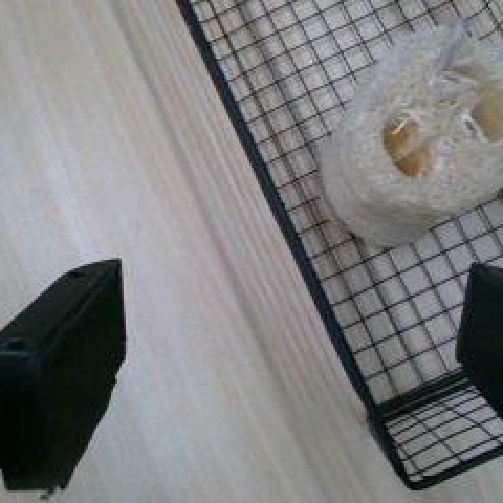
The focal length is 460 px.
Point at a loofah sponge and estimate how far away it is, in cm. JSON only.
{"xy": [428, 143], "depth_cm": 15.5}
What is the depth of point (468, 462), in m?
0.142
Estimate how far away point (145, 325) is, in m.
0.233
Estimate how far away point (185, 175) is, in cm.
24.2
